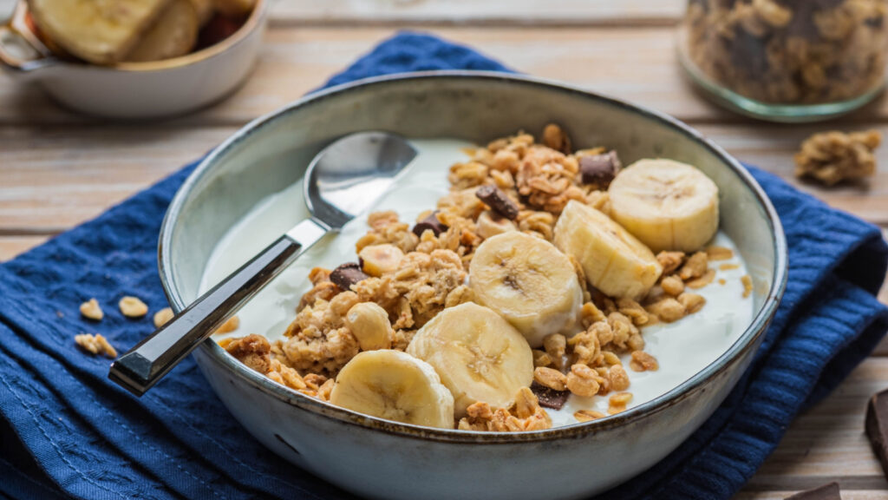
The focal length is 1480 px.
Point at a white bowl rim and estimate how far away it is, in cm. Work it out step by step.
Pixel: (478, 435)
Edge pixels: (158, 257), (780, 292)
Size in the image = √((780 - 158)² + (292 - 257)²) = 623 px
Real size ≈ 16.3 cm
Distance = focal length × real size / size in the image = 1480 × 16.3 / 623 = 38.7 cm
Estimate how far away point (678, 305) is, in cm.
43.5
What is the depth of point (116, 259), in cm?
48.6
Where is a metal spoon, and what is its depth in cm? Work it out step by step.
Pixel: (329, 212)
Edge pixels: (121, 385), (399, 137)
Size in the image = √((399 - 121)² + (385 - 137)²) = 373 px
Real size ≈ 11.3 cm
Distance = focal length × real size / size in the image = 1480 × 11.3 / 373 = 44.8 cm
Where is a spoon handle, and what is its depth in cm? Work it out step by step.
Pixel: (210, 311)
Edge pixels: (119, 384), (320, 221)
Size in the image = √((320 - 119)² + (384 - 221)²) = 259 px
Real size ≈ 6.9 cm
Distance = focal length × real size / size in the image = 1480 × 6.9 / 259 = 39.4 cm
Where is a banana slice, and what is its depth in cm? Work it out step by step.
Pixel: (395, 389)
Edge pixels: (336, 376), (452, 404)
Size in the image = √((452 - 336)² + (404 - 376)²) = 119 px
Real size ≈ 3.1 cm
Distance = focal length × real size / size in the image = 1480 × 3.1 / 119 = 38.6 cm
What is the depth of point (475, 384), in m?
0.395
